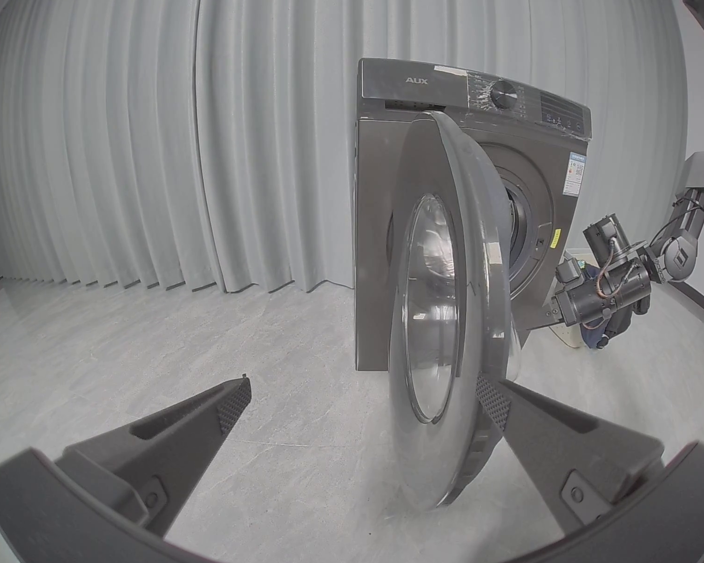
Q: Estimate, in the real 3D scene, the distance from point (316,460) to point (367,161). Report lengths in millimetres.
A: 704 mm
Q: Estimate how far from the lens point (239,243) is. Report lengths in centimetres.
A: 108.5 cm
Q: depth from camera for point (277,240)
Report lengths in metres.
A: 1.093 m
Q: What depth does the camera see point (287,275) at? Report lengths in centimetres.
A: 120.5 cm
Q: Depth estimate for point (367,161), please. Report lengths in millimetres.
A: 446 mm
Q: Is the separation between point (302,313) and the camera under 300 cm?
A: Yes
